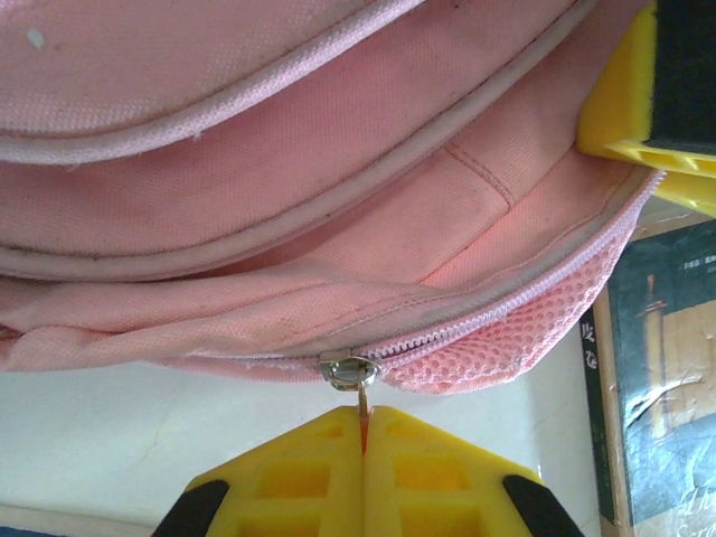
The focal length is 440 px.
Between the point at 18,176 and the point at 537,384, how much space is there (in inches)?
8.01

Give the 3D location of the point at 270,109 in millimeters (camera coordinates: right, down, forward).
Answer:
(-22, -40, 111)

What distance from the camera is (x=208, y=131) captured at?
0.108m

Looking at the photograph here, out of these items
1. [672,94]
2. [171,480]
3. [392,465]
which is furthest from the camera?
[171,480]

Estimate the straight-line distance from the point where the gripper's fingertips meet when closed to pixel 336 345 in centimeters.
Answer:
2.1

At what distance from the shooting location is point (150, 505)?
0.162 metres

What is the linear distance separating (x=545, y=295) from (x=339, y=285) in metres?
0.057

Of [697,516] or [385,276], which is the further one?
[697,516]

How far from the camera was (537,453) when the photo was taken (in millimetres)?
207

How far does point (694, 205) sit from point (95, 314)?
0.174 meters

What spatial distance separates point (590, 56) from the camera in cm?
11.9

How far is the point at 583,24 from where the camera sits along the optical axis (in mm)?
117

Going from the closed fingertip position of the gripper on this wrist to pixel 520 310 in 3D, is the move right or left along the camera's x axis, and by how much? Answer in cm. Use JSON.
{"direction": "right", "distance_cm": 4.3}

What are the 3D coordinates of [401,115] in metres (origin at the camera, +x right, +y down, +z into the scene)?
(0.011, -0.040, 0.116)

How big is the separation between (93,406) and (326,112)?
0.128 m

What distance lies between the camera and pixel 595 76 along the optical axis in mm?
121

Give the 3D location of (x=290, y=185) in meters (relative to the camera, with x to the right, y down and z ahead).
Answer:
(-0.018, -0.021, 0.114)

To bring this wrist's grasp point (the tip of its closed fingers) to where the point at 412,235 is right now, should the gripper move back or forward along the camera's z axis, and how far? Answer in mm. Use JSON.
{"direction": "forward", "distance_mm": 31}

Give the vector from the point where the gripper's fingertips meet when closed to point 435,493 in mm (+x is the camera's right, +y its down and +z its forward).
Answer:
(9, -3, -33)

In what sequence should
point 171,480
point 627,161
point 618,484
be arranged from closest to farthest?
point 627,161, point 171,480, point 618,484

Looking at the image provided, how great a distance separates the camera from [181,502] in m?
0.059

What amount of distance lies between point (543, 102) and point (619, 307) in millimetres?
111

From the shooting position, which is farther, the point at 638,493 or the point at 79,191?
the point at 638,493

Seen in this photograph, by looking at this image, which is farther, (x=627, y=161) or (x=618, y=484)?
(x=618, y=484)

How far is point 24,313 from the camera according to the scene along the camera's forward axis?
0.336 feet

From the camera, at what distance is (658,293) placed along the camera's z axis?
193 mm

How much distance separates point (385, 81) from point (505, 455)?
6.81 inches
